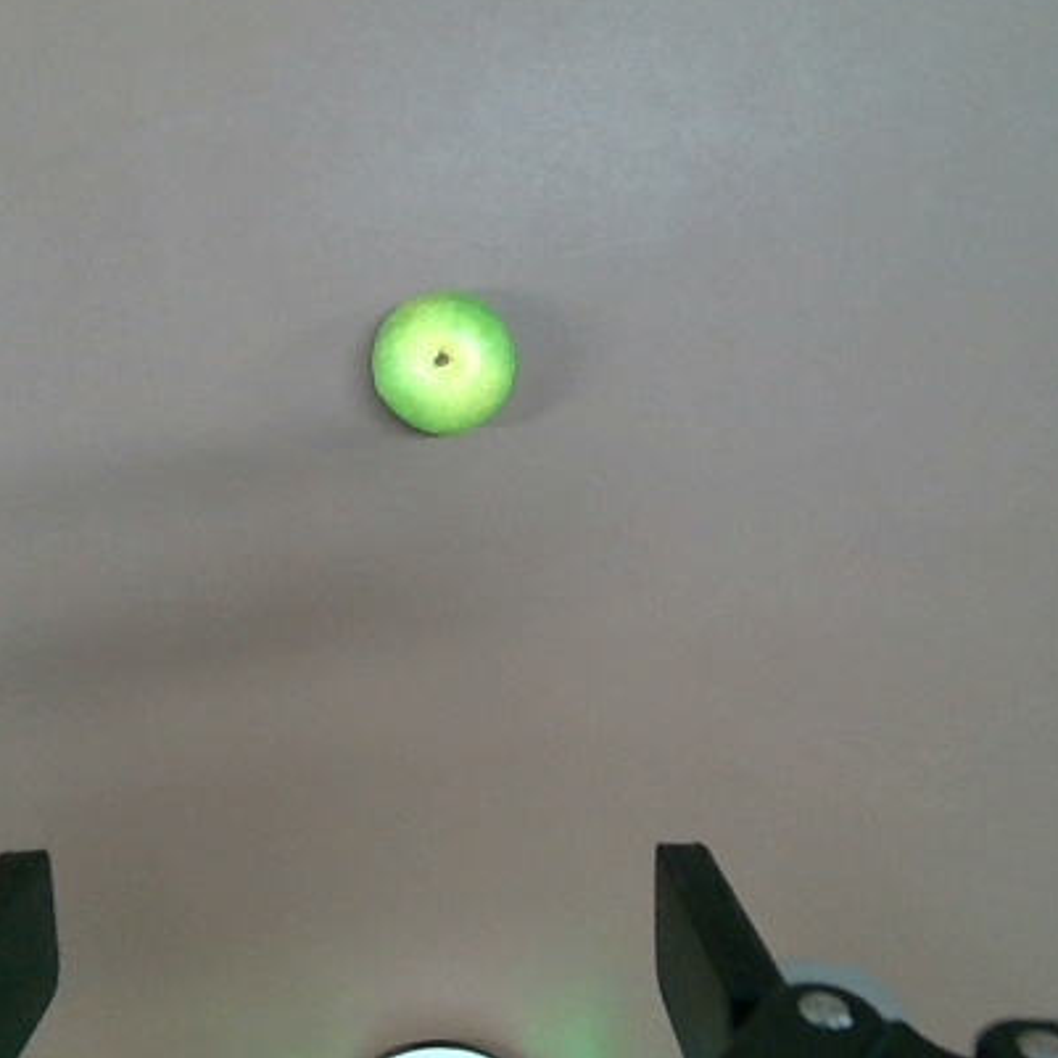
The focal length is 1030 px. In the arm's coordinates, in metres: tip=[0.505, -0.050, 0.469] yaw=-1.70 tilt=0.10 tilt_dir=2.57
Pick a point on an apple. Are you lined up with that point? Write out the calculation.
Apple: at (444, 362)
Spot straight below the gripper: (430, 435)
Error right in the image ≈ 0.010 m
Error up in the image ≈ 0.049 m
Image right, in the arm's axes = (cos(yaw), sin(yaw)) = (cos(-1.70), sin(-1.70)) = (-0.129, -0.992)
Image up, in the arm's axes = (-sin(yaw), cos(yaw)) = (0.992, -0.129)
Move = error right · image right + error up · image up = 0.010 · (-0.129, -0.992) + 0.049 · (0.992, -0.129) = (0.047, -0.016) m
Goal = tip + move = (0.505, -0.050) + (0.047, -0.016) = (0.552, -0.066) m
Length of the move = √(0.047² + (-0.016)²) = 0.050 m
Lined up (within 0.02 m)? 0.050 ≥ 0.02, so no
